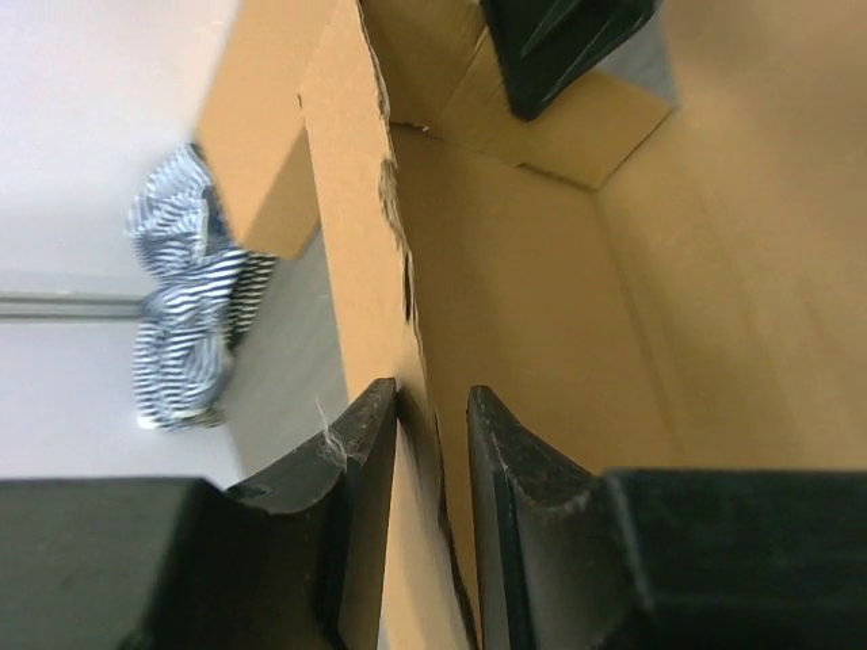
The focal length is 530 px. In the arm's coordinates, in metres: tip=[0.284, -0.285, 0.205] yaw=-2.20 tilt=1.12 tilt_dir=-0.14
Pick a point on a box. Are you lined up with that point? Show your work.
Box: pixel (625, 263)
Where the gripper would land if lowered vertically: (426, 387)
Error right in the image ~ -0.025 m, after correcting for the viewing angle (in raw pixels, the point is right of the landing spot)
Error up in the image ~ 0.061 m
Image right, in the arm's axes = (cos(yaw), sin(yaw)) = (cos(-2.20), sin(-2.20)) = (-0.589, -0.808)
Image up, in the arm's axes = (-sin(yaw), cos(yaw)) = (0.808, -0.589)
Move = error right * image right + error up * image up = -0.025 * (-0.589, -0.808) + 0.061 * (0.808, -0.589) = (0.064, -0.016) m
New position = tip + move = (0.284, -0.285) + (0.064, -0.016) = (0.348, -0.301) m
Distance to move = sqrt(0.064**2 + (-0.016)**2) = 0.066 m
Lined up (within 0.02 m)? 0.066 >= 0.02, so no
